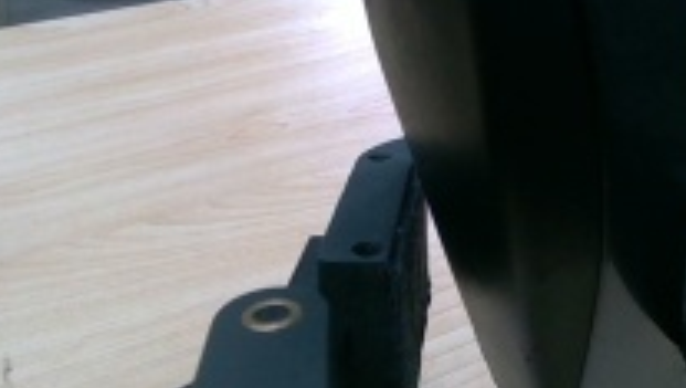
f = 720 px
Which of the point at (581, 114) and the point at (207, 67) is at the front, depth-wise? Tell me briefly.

the point at (581, 114)

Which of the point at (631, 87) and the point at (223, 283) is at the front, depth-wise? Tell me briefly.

the point at (631, 87)

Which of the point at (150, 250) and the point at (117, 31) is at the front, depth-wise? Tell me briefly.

the point at (150, 250)

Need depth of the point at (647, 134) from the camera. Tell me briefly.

6.5 centimeters, roughly.

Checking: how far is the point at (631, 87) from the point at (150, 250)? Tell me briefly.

Just about 31.7 centimeters.

